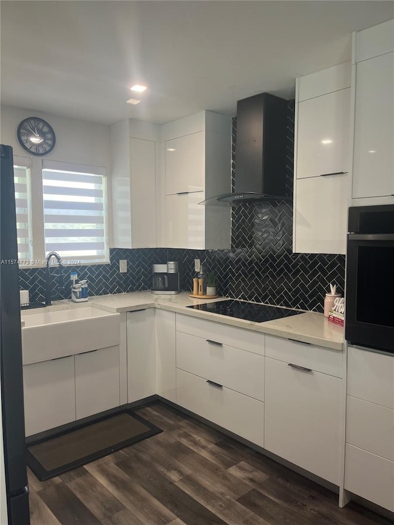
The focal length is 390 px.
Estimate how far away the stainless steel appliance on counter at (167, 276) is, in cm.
373.2
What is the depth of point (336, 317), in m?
2.43
